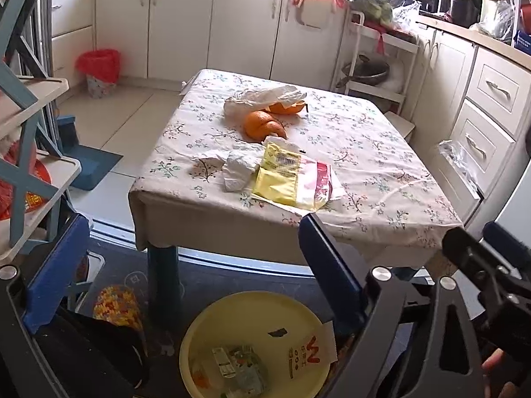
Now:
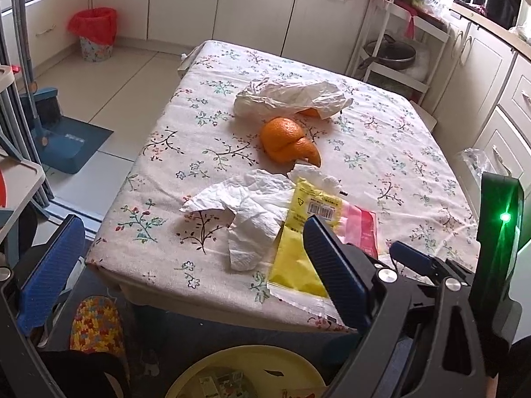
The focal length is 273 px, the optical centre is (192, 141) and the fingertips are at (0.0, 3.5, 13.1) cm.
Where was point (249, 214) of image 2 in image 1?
[235, 157]
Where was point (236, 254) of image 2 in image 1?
[229, 180]
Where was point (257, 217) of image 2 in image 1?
[240, 158]
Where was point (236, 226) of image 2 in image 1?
[227, 164]
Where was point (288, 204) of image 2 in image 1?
[262, 156]
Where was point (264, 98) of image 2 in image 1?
[244, 100]
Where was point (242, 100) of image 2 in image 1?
[229, 103]
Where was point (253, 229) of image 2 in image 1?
[238, 165]
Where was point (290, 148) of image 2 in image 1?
[263, 127]
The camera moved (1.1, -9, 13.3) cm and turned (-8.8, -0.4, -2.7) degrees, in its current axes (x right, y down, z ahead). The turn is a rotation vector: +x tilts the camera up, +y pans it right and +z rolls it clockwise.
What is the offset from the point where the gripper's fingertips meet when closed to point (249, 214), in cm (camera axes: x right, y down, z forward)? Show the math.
In image 1: (235, 157)
Lens distortion: small
Corrected for the turn = (235, 157) rotated by (8.8, 0.4, 2.7) degrees = (237, 117)
Parallax in y = 117 - 214 = -97 px
Pixels from centre = 117 - 141 = -24 px
Depth = (focal length · move down - pixels from centre · move ahead) / parallax = (273 · (-9) - (-24) · 13.3) / (-97) = (-2457 - (-319.2)) / (-97) = -2137.8 / (-97) = 22.0 cm
Right of the camera ≈ 4.9 cm
Down from the camera ≈ 6.2 cm
From the fingertips = (right, down, depth) - fingertips = (4.9, 6.2, 22.0) - (0.0, 3.5, 13.1) = (4.9, 2.7, 8.9) cm
Is that point where the fingertips would close? no
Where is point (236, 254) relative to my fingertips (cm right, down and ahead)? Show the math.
In image 1: (229, 180)
Lens distortion: too large to triangulate
Depth by eye ≈ 19.9 cm
Right of the camera ≈ 3.5 cm
Down from the camera ≈ 8.8 cm
From the fingertips = (right, down, depth) - fingertips = (3.5, 8.8, 19.9) - (0.0, 3.5, 13.1) = (3.5, 5.3, 6.8) cm
Is that point where the fingertips would close? no
